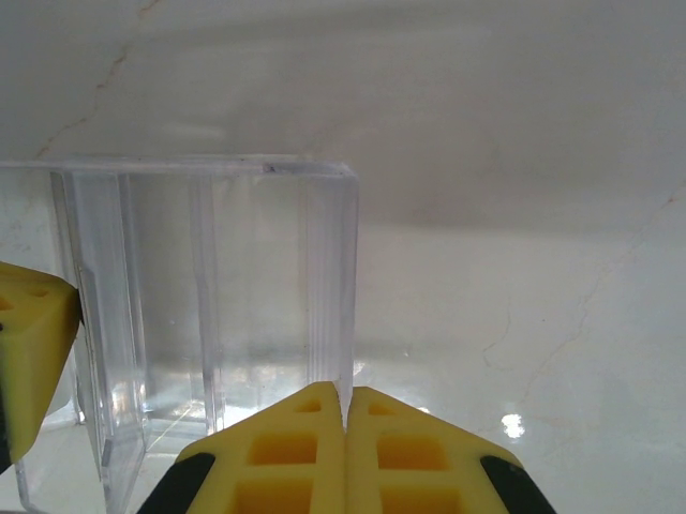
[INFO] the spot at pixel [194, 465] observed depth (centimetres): 6.0
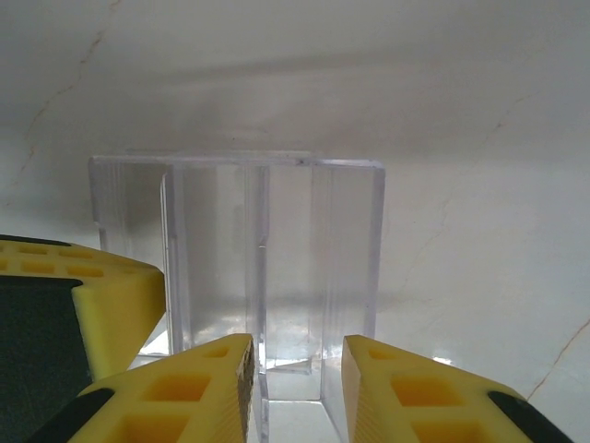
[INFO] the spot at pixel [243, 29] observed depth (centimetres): 15.5
